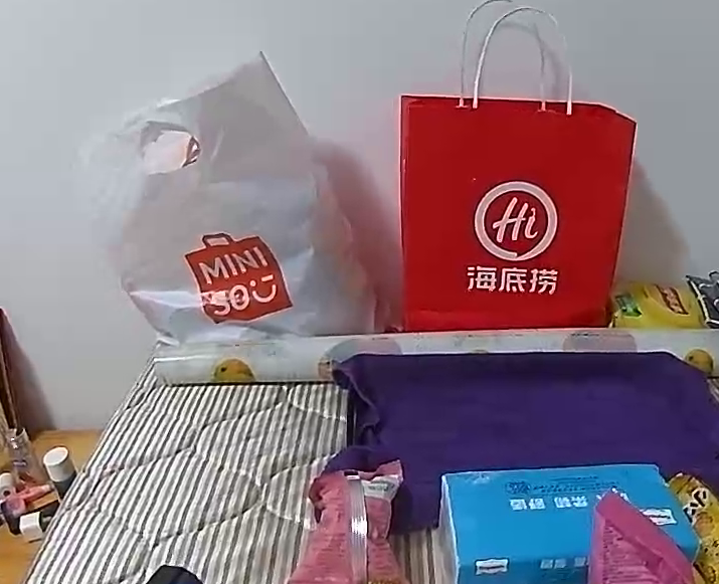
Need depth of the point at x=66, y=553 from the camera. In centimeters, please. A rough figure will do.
40 cm
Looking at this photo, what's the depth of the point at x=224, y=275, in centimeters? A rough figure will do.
62 cm
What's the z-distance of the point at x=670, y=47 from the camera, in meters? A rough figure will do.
0.62 m
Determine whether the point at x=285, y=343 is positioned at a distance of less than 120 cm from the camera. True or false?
true
